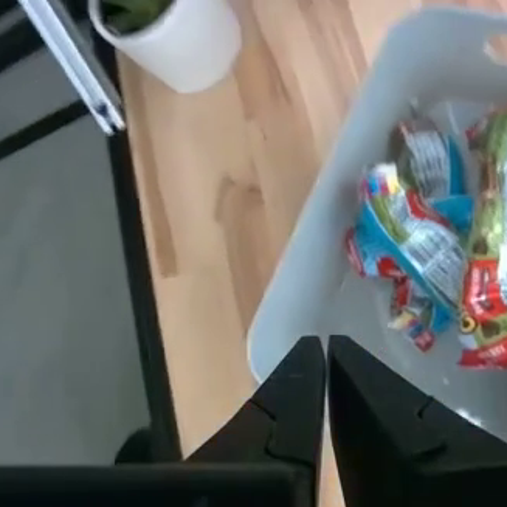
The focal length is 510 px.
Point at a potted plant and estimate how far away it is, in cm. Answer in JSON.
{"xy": [175, 36], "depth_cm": 30.9}
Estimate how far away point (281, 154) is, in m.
0.337
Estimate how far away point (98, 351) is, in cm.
141.5
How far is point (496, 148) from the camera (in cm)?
23.0
